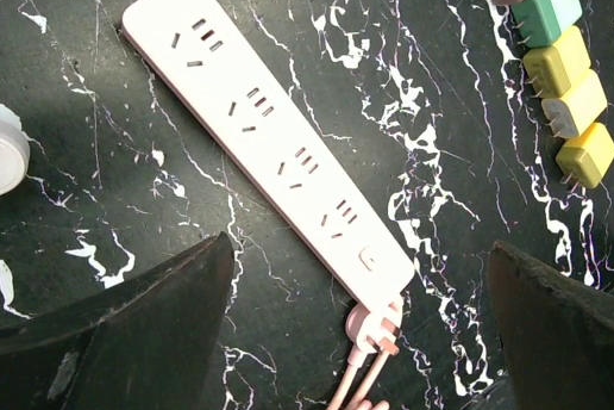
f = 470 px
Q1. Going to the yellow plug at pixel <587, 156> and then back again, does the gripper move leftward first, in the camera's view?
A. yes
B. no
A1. B

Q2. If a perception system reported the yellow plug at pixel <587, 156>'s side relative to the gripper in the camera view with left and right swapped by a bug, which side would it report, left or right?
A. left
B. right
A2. A

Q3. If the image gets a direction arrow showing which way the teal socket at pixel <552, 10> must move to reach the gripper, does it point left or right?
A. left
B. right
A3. A

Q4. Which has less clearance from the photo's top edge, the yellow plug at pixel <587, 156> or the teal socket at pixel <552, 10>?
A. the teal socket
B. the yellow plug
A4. A

